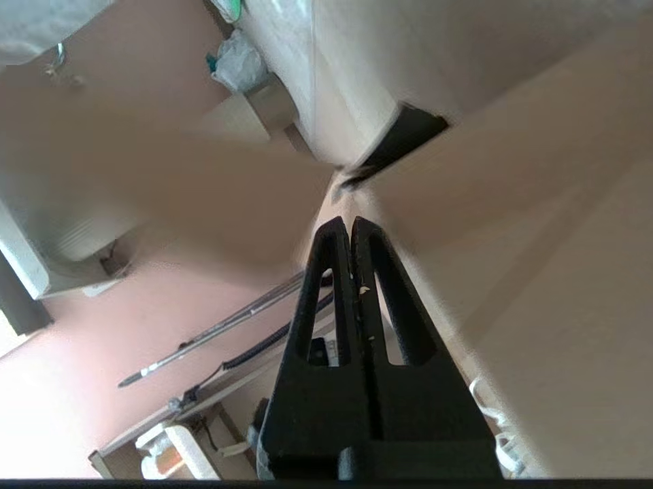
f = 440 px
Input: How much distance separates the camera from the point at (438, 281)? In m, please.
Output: Roughly 0.134 meters
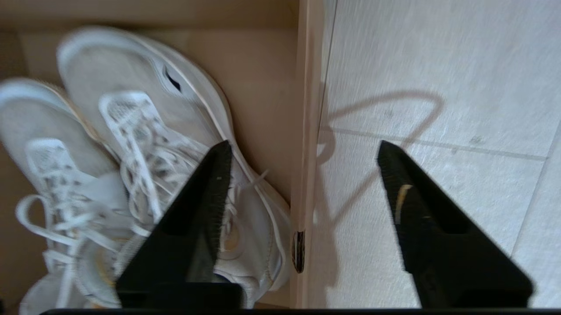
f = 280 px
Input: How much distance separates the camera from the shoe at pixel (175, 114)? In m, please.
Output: Roughly 0.253 meters
